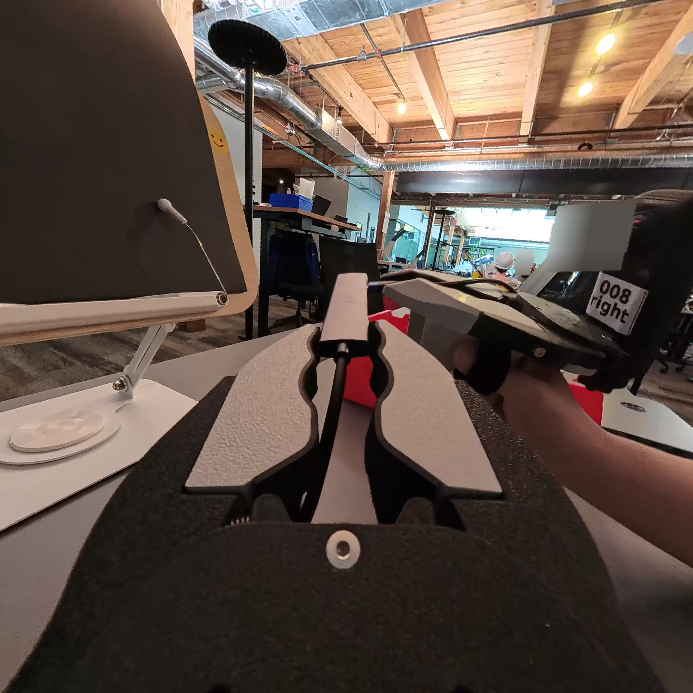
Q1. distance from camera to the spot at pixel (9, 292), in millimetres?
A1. 163

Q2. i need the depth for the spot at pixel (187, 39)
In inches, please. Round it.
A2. 89

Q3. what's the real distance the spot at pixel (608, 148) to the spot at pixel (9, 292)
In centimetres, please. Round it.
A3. 667

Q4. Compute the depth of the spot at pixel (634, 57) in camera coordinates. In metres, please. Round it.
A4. 3.38

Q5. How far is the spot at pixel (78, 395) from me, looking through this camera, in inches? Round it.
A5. 13

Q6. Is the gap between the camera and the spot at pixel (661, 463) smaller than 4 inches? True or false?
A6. False

